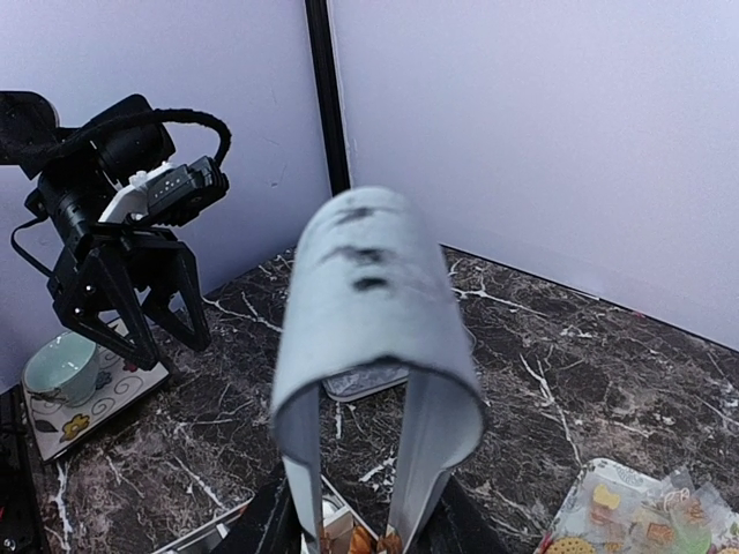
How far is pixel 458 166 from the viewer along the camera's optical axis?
614 millimetres

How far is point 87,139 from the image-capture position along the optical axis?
24.1 cm

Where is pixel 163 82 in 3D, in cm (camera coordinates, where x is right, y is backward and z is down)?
(-30.2, -50.8, -30.1)

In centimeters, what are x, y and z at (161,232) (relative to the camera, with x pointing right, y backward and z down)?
(-15.6, -28.4, -3.6)

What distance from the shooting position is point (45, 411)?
0.391m

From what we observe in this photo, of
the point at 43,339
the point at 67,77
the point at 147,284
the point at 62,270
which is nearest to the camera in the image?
the point at 62,270

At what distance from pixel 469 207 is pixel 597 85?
0.294 m

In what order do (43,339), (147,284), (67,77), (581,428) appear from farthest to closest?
(43,339) → (67,77) → (581,428) → (147,284)

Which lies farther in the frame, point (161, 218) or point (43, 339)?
point (43, 339)

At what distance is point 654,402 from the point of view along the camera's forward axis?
0.335 m

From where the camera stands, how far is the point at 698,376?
0.345 meters

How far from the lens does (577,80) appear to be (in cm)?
41.5

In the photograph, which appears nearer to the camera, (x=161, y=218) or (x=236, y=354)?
(x=161, y=218)

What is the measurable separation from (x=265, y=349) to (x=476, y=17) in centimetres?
54.9

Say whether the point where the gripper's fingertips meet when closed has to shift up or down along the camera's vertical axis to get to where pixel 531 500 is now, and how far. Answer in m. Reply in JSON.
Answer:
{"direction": "down", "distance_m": 0.140}

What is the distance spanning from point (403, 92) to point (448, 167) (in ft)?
0.496

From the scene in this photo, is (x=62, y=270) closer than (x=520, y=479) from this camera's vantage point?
Yes

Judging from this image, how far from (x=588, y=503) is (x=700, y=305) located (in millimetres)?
352

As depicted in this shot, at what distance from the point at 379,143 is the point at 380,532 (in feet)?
2.081

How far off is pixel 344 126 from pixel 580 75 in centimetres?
47.0

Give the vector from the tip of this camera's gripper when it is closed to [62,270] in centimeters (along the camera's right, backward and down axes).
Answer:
(-20.1, -12.3, -5.7)

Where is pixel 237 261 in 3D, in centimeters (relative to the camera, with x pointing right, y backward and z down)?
(-22.6, -71.2, -3.1)

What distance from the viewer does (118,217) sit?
23.7cm

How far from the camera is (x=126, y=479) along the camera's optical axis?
0.327 metres

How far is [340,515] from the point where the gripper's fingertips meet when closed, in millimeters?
198

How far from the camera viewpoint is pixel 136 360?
223 millimetres

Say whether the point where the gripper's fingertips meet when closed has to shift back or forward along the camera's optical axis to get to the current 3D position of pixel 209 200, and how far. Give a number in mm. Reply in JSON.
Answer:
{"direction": "forward", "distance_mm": 156}
